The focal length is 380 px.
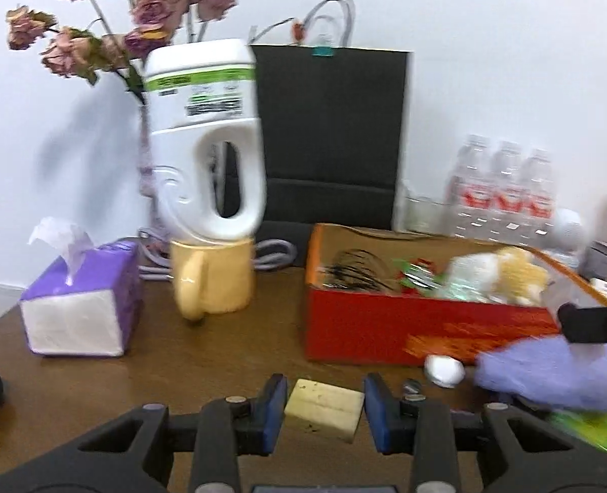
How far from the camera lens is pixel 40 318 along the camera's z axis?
10.74 inches

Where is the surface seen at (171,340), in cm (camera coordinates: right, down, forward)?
(-12.7, 8.7, 33.9)

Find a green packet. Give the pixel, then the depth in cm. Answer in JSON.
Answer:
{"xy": [592, 432], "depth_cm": 19.4}

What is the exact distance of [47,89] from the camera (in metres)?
0.618

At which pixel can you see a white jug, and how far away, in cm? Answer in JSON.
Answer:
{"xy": [207, 153], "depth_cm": 36.6}

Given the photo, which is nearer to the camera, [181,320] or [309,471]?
[309,471]

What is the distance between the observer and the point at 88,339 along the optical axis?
29.1cm

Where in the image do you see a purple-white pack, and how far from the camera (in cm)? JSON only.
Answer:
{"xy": [82, 309], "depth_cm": 28.2}

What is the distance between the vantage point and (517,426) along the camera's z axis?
78 millimetres

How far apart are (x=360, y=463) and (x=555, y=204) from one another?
0.631 metres

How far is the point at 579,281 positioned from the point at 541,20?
493 millimetres

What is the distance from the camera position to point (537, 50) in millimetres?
522

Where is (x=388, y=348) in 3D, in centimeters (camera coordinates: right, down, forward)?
(7.2, 8.6, 30.9)

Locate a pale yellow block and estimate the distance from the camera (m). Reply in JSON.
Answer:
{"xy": [325, 409], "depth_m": 0.141}

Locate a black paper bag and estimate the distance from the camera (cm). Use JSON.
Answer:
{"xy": [334, 138], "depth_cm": 51.2}

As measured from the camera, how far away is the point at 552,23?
49.8cm

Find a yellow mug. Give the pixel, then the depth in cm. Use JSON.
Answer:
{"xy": [212, 287], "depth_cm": 38.7}

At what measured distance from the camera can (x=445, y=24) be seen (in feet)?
1.753

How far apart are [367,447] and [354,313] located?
10.9cm

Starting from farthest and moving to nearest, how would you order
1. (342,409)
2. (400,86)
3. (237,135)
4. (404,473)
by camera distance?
(400,86)
(237,135)
(404,473)
(342,409)

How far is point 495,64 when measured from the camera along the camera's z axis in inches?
21.41

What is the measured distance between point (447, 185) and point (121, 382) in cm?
57.2

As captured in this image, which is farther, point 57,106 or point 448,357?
point 57,106
